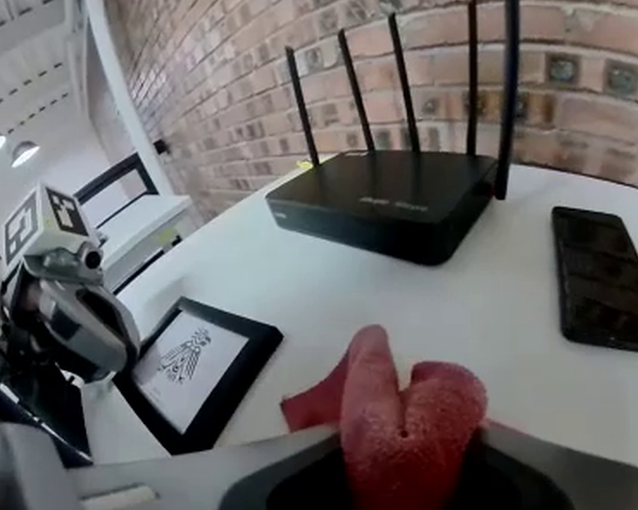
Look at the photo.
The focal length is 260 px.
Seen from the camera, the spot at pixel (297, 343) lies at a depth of 20 cm.
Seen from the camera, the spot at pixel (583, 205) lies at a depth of 20 cm.
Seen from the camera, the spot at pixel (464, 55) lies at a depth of 30 cm.
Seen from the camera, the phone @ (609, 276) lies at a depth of 12 cm.
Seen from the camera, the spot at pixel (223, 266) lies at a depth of 34 cm.
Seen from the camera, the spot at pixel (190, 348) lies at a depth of 22 cm.
